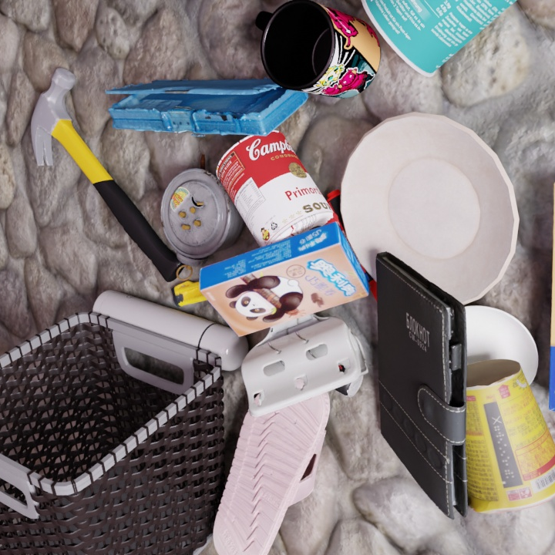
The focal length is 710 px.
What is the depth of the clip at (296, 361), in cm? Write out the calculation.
Endpoints: (242, 378), (364, 352)
Physical size ≈ 13.4 cm
Size in the image = sqrt((364 - 242)^2 + (378 - 352)^2) = 125 px
Depth = focal length * physical size / size in the image = 710 * 13.4 / 125 = 76.1 cm
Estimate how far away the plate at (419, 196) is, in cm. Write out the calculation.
Endpoints: (443, 116), (443, 290)
Physical size ≈ 16.7 cm
Size in the image = 290 - 116 = 174 px
Depth = focal length * physical size / size in the image = 710 * 16.7 / 174 = 68.1 cm
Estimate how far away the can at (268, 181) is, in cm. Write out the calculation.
Endpoints: (244, 137), (301, 233)
Physical size ≈ 11.8 cm
Size in the image = sqrt((301 - 244)^2 + (233 - 137)^2) = 112 px
Depth = focal length * physical size / size in the image = 710 * 11.8 / 112 = 74.8 cm
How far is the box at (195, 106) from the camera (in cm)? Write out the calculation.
Endpoints: (110, 106), (300, 106)
Physical size ≈ 21.0 cm
Size in the image = 300 - 110 = 190 px
Depth = focal length * physical size / size in the image = 710 * 21.0 / 190 = 78.5 cm
